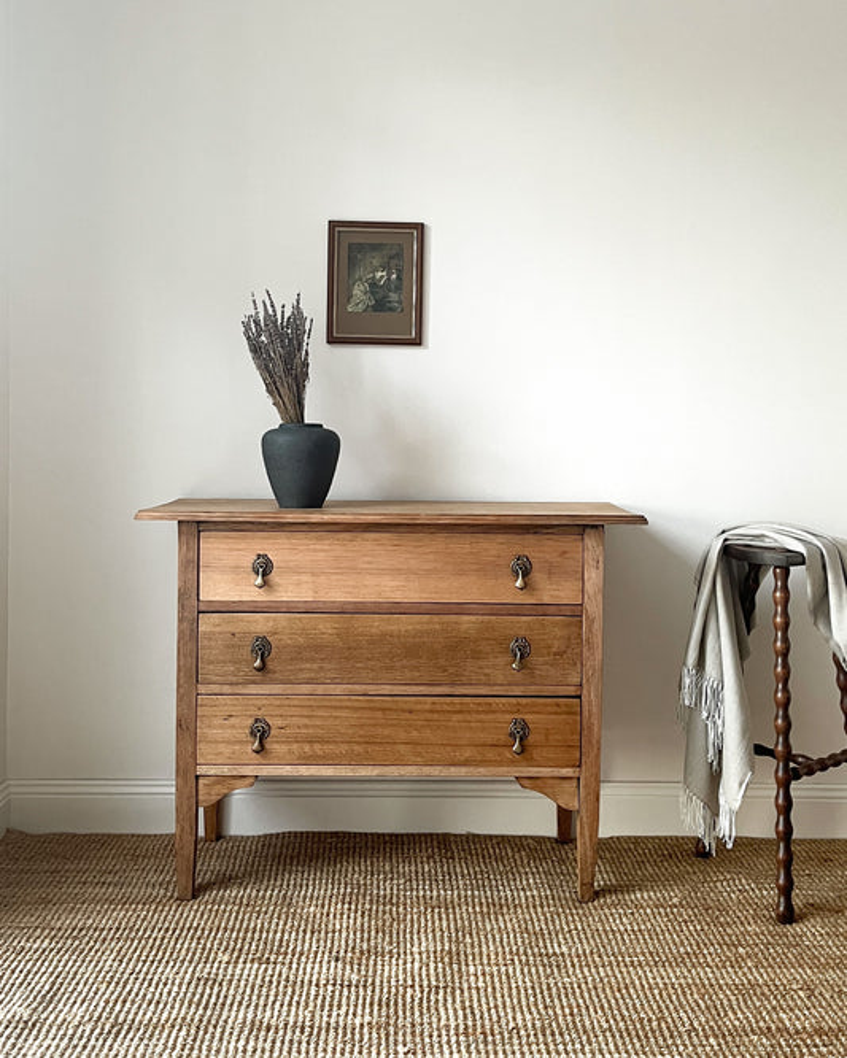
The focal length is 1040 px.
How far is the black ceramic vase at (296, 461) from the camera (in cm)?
246.3
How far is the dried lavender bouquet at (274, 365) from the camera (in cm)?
251.6
